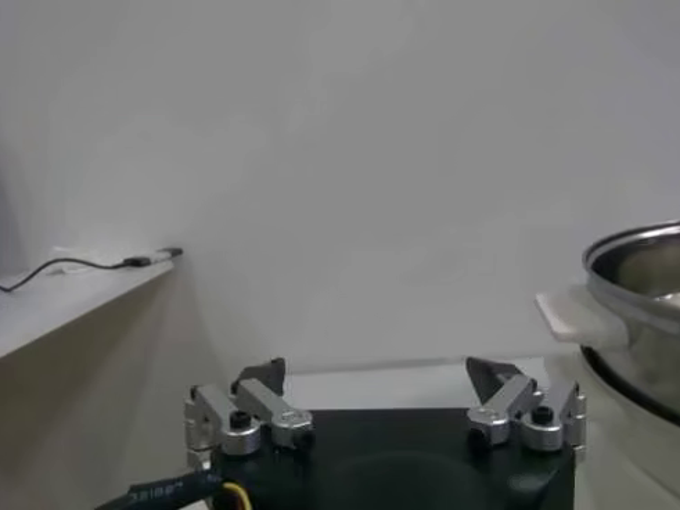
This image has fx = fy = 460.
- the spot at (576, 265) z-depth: 618 millimeters
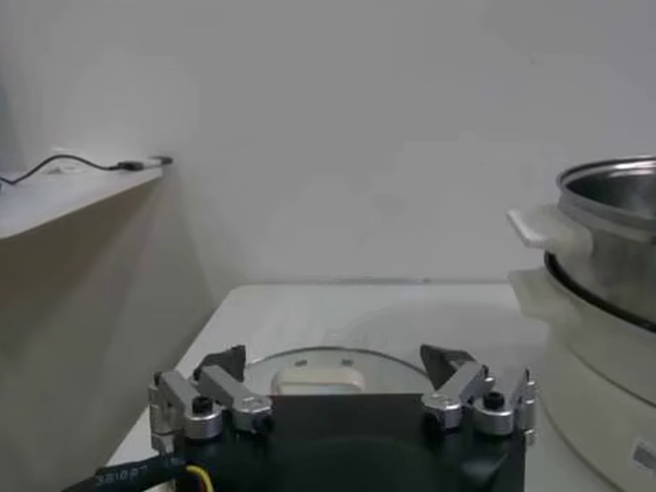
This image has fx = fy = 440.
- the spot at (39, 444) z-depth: 938 millimeters
